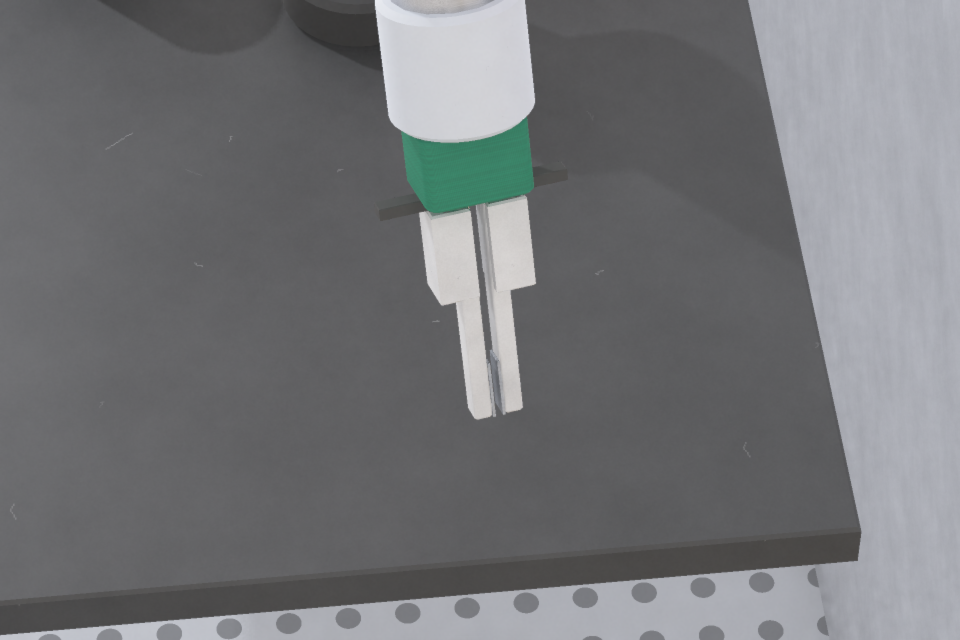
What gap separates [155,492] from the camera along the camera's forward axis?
205.5cm

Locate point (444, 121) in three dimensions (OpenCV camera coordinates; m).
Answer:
(-0.016, -0.088, 1.719)

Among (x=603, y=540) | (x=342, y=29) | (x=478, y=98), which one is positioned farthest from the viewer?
(x=342, y=29)

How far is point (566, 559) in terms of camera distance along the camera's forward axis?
2.03 m

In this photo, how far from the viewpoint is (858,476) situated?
294.1 cm

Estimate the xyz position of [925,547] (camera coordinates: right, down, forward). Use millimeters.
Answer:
(309, 158, 2684)

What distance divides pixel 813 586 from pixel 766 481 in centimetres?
113.8

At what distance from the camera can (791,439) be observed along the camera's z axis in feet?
6.82

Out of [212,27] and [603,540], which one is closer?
[603,540]

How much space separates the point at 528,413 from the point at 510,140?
37.2 centimetres

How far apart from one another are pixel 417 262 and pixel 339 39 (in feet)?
0.56

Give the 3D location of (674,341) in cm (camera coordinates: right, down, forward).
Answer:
(10.7, 1.2, 212.2)

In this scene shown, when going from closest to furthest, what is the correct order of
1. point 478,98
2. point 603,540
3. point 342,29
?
point 478,98, point 603,540, point 342,29

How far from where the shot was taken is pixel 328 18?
224.6cm

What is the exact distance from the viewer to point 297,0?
2.25m

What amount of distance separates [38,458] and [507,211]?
40.9cm

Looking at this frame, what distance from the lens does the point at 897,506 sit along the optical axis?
2.78 metres

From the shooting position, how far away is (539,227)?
2175 millimetres

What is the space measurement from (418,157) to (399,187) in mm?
453

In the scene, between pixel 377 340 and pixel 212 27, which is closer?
pixel 377 340

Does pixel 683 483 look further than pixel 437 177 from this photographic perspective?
Yes

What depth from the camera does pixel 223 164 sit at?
86.83 inches

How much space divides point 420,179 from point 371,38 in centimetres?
51.8
